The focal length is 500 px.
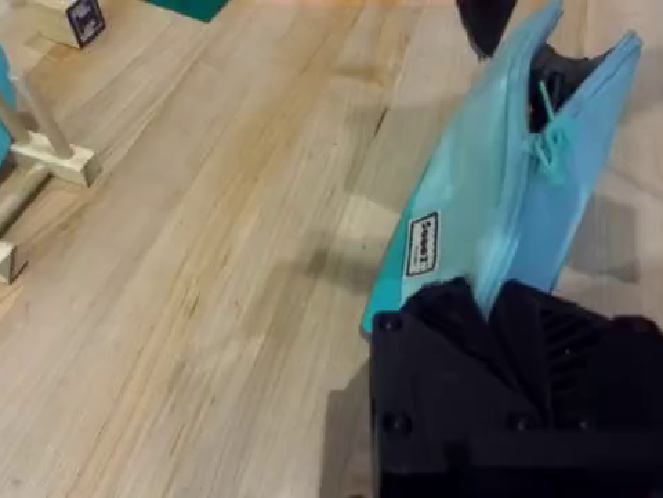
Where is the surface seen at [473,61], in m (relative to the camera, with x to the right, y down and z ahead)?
(0.110, -0.145, 0.384)

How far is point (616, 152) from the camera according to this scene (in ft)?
1.128

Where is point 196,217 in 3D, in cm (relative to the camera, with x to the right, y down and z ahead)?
(-7.6, -1.8, 29.2)

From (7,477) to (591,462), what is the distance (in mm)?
232

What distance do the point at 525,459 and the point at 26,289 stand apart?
25.8 cm

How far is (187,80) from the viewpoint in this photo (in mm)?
349

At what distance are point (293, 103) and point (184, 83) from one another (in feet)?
0.244

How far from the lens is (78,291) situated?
26.4 centimetres

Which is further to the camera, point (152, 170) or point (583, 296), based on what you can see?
point (152, 170)

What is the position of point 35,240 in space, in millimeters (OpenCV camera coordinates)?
(-157, -5, 277)

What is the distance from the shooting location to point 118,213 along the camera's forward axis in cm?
29.0

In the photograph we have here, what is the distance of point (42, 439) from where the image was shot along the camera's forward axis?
0.741 feet

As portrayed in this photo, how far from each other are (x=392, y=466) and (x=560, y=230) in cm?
16.9

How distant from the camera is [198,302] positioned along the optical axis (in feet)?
0.868

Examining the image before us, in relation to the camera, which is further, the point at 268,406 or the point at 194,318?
the point at 194,318

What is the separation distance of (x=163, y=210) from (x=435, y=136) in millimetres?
181

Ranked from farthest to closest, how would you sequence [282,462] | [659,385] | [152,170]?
[152,170] > [282,462] > [659,385]

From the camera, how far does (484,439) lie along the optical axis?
8.7cm

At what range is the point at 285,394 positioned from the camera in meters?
0.242

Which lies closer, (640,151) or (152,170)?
(152,170)

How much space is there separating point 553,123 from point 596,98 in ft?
0.149

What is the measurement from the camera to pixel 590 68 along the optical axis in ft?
0.937

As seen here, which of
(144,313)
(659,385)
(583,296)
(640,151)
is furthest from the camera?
(640,151)
